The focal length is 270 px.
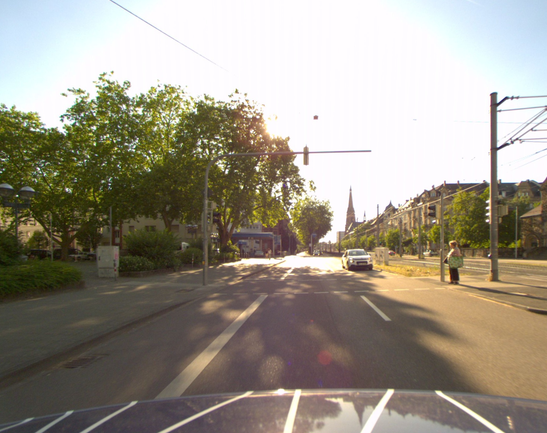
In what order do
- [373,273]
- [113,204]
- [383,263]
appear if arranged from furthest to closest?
1. [113,204]
2. [383,263]
3. [373,273]

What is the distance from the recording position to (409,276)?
521 inches

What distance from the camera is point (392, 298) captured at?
26.0ft

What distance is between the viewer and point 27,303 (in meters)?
8.46

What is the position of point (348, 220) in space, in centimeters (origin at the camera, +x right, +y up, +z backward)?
(1444, -78, -5097)

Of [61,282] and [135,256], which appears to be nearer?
[61,282]

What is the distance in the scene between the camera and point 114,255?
14157mm

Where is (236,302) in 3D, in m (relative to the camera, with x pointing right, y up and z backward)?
(-1.12, -2.73, -8.53)

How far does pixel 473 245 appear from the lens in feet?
154

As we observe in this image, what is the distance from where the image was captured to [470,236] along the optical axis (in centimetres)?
4691

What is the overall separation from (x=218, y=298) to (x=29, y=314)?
462 centimetres

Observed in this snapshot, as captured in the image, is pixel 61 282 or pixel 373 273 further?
pixel 373 273

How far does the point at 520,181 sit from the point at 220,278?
9587 centimetres

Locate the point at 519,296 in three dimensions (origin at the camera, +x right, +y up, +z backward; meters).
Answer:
(7.37, -2.35, -7.24)

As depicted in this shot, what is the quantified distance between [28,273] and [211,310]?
6.24 meters

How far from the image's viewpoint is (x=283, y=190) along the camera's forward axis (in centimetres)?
3657

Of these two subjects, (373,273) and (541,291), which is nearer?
(541,291)

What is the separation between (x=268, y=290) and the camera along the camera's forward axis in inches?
425

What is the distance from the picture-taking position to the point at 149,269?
49.6ft

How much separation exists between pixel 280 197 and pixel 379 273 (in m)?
24.9

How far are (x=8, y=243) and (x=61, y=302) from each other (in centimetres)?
265

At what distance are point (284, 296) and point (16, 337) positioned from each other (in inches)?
260

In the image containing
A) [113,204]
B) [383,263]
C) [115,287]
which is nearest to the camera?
[115,287]
